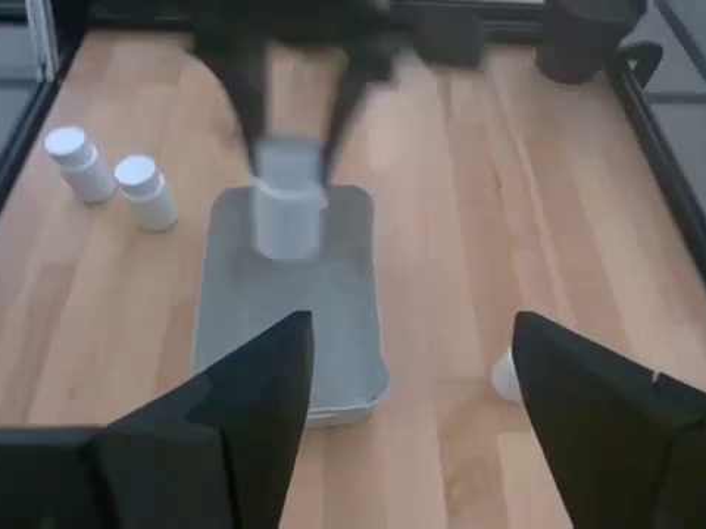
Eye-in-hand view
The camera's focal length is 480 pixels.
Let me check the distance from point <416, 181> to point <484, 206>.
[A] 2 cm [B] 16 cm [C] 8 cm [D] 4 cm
[C]
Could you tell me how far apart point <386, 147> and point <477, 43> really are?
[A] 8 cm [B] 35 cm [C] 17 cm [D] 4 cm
[B]
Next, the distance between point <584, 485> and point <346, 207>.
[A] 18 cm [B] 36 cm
[B]
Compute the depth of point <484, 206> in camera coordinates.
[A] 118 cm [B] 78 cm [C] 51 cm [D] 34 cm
[C]
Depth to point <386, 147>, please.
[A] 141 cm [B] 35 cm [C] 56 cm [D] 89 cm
[C]
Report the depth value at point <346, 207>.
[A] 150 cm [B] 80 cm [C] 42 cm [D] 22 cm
[C]
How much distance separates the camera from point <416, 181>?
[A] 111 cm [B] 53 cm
[B]
